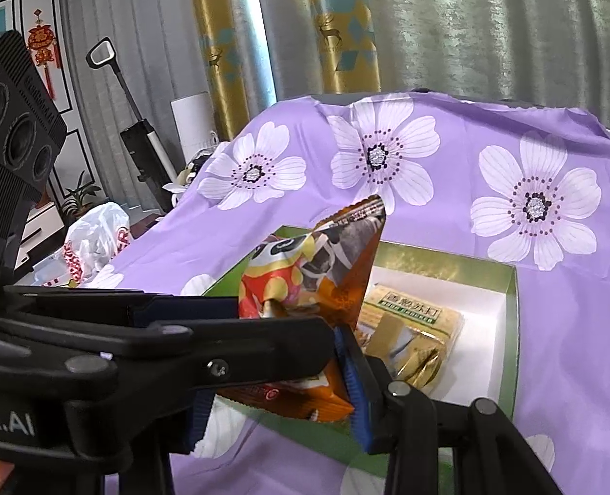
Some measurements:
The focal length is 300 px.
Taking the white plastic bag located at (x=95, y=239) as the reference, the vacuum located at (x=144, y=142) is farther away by 469 millimeters.
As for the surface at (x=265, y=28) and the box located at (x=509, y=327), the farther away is the surface at (x=265, y=28).
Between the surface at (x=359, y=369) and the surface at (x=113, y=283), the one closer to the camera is the surface at (x=359, y=369).
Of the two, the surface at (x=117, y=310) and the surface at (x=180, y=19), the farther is the surface at (x=180, y=19).
